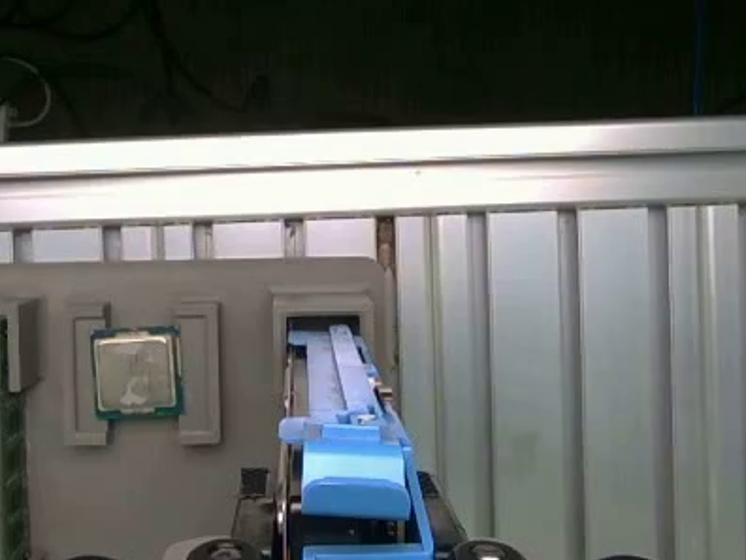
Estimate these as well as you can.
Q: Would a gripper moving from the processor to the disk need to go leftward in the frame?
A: No.
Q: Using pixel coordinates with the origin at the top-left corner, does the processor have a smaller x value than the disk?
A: Yes.
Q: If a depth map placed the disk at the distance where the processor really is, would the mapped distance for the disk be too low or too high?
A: Too high.
